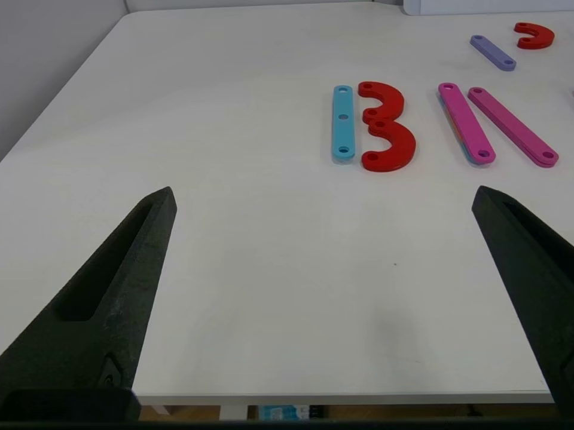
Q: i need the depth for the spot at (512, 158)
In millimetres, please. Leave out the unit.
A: 318
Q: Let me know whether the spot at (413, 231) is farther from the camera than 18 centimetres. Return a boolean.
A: true
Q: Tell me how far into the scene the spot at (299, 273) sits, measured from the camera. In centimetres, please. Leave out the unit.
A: 26.0
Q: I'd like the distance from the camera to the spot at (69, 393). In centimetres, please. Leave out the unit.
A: 6.1
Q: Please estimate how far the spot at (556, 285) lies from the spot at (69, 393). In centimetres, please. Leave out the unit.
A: 9.5
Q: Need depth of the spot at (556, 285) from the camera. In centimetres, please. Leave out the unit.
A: 8.0
